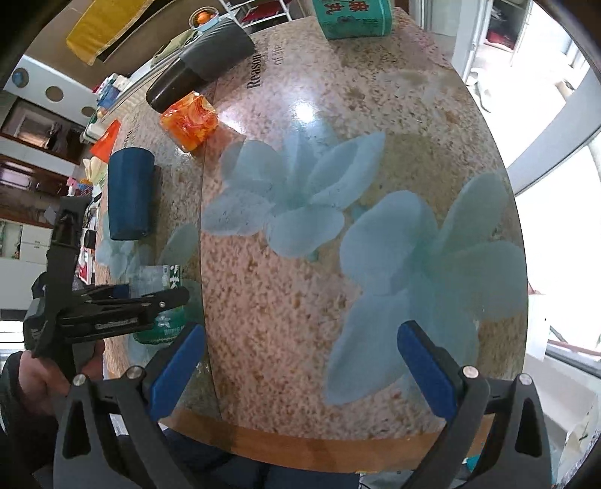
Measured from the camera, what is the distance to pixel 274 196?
0.213 meters

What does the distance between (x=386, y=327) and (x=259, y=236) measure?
13.9 centimetres

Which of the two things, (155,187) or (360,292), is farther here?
(155,187)

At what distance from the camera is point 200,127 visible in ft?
0.706

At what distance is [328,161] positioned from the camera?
0.201m

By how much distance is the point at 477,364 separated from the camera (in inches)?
5.68

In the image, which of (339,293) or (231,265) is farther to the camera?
(231,265)

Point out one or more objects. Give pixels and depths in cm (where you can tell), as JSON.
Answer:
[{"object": "orange glass", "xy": [189, 120]}, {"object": "dark blue cup", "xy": [129, 192], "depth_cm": 22.3}, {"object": "round speckled table", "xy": [338, 94], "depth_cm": 20.4}, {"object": "teal box", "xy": [353, 16]}]

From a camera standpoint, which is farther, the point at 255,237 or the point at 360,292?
the point at 255,237

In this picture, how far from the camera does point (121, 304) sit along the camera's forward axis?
132 millimetres

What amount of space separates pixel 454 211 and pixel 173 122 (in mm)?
296

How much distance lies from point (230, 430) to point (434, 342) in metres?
0.244

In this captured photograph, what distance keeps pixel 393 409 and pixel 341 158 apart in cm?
23.6

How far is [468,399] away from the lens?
0.162 feet

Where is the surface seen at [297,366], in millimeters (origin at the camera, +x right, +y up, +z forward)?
(-5, -99, 192)

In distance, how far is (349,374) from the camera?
0.179 m

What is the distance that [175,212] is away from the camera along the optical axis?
25.3cm

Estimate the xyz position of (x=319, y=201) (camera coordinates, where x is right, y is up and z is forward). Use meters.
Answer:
(0.014, 0.049, 0.200)
